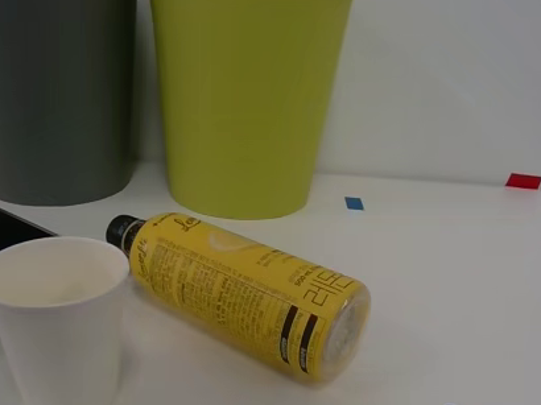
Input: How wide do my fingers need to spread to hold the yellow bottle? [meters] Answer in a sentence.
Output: I'd put it at 0.064 metres.
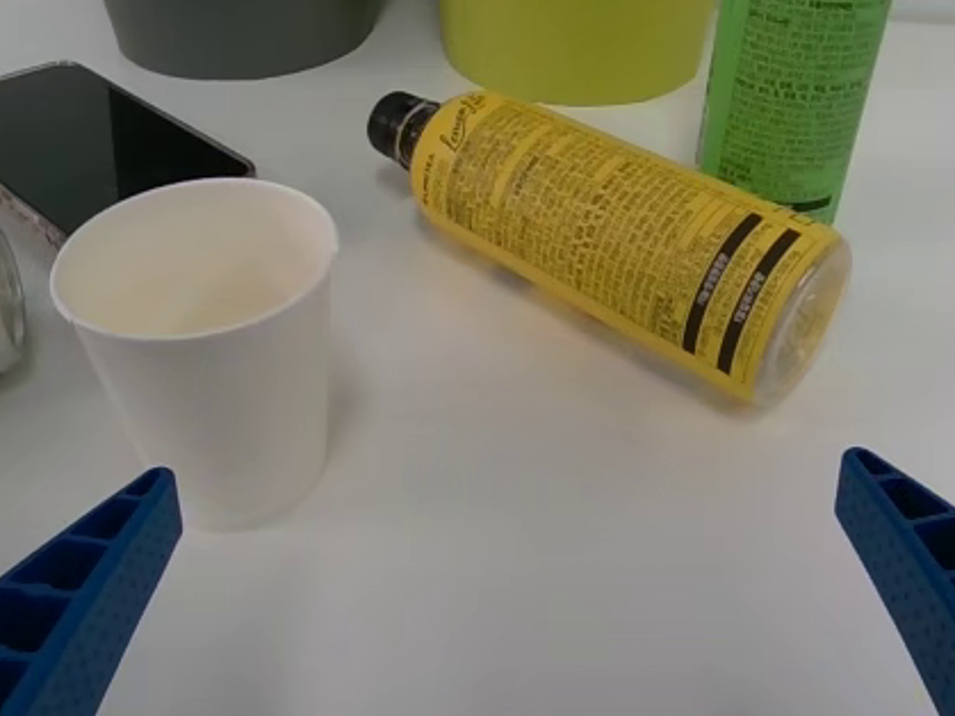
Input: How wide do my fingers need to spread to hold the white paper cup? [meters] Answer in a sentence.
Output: I'd put it at 0.064 metres.
